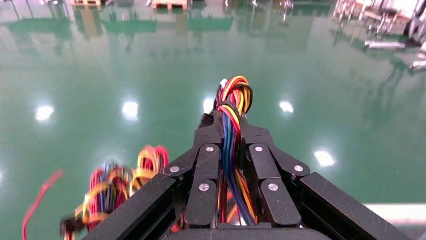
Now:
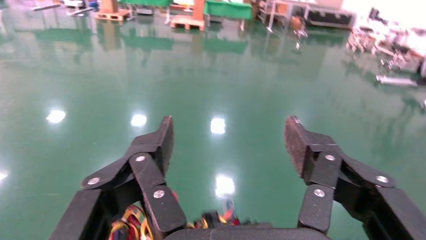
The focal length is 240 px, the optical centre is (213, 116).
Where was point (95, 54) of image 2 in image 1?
[76, 43]
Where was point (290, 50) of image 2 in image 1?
[277, 23]
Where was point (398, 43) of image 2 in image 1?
[385, 6]
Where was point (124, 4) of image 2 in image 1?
out of view
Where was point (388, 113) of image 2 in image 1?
[377, 78]
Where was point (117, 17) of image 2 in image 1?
[94, 2]
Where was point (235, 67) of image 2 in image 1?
[222, 44]
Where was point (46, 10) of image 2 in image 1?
[16, 0]
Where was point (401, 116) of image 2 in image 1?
[390, 79]
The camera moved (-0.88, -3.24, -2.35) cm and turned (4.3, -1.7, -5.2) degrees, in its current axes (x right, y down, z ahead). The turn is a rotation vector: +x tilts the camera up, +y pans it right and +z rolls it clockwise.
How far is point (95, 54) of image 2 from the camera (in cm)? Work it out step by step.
Same point in image 1: (76, 43)
Lens distortion: small
With the camera's turn undone = (76, 43) rotated by (-4.3, 1.7, 5.2) degrees = (94, 52)
Disparity in y = 52 - 54 = -2 px, too small to triangulate
Depth by eye: about 342.1 cm
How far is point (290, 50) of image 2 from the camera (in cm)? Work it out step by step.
Same point in image 1: (277, 23)
Lens distortion: small
With the camera's turn undone = (277, 23) rotated by (-4.3, 1.7, 5.2) degrees = (290, 49)
Disparity in y = 49 - 50 = -1 px, too small to triangulate
Depth by eye: about 521.1 cm
